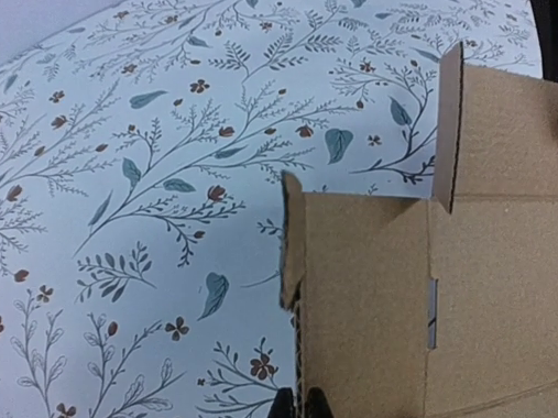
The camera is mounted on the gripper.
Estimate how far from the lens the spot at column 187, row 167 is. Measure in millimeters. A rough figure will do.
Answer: 248
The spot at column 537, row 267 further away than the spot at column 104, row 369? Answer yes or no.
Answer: No
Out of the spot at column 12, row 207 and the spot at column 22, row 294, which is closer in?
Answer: spot at column 22, row 294
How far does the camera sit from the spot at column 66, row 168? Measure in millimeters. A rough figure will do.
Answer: 253
